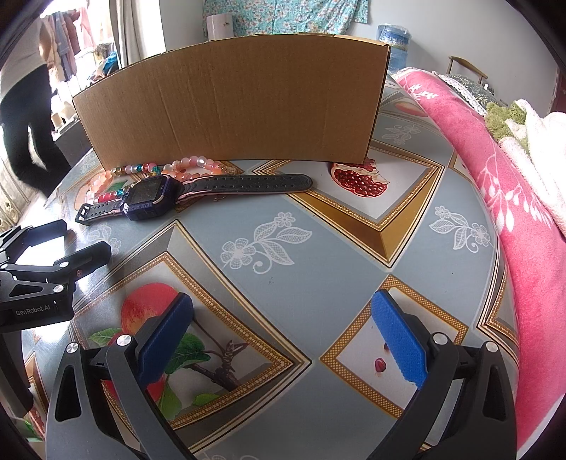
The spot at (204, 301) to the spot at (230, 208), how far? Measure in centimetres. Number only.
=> 7.1
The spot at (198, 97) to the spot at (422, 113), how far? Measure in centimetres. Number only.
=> 32.1
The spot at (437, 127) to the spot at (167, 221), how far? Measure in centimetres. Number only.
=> 35.5
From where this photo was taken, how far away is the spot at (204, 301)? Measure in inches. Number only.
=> 4.4
